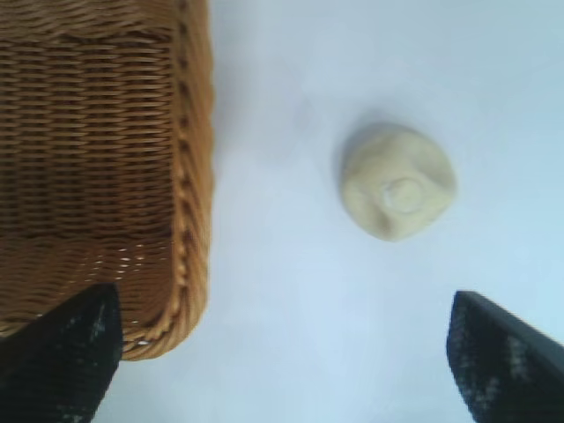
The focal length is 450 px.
Q1. What's the distance from my viewpoint to the point at [71, 206]? Roughly is fine. Say it as you would aloud.
A1. twenty-eight centimetres

Q2. Camera distance of the point at [51, 96]? Roughly is fine. Say it as you would aloud.
A2. twenty-seven centimetres

Q3. depth from camera for the point at [480, 139]
Roughly is fine. Say it as you would aloud.
A3. twenty-five centimetres

Q4. For this image, determine the depth of the point at [424, 92]. Roughly is fine. Say it as you would aloud.
A4. twenty-five centimetres

